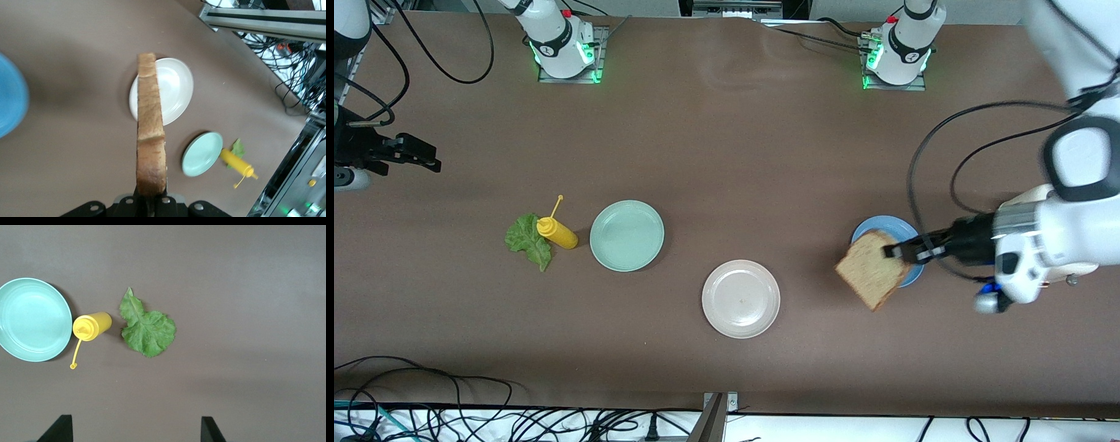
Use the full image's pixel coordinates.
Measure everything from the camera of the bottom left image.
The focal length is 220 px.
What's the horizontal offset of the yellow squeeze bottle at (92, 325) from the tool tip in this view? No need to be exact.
left: 95 millimeters
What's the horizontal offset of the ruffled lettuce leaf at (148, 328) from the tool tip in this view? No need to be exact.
right: 2 millimeters
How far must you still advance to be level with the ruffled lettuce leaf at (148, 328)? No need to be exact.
373 millimeters
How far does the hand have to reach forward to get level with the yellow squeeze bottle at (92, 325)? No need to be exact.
237 millimeters
